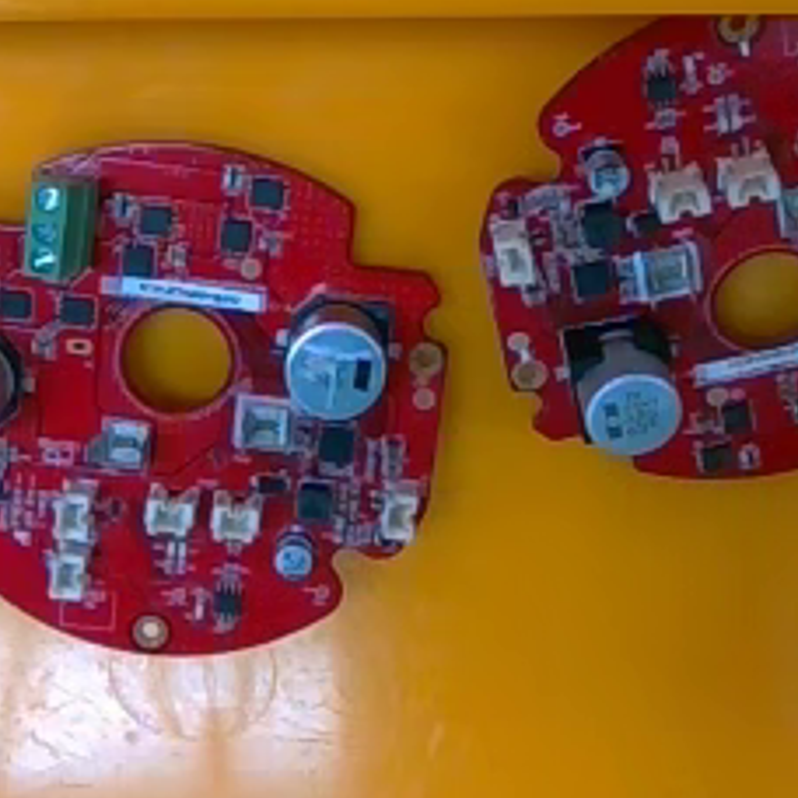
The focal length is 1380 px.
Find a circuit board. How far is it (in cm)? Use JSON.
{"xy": [78, 502], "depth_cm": 23.6}
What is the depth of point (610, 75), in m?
0.21
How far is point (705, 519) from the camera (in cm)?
25.3
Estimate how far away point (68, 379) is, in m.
0.23
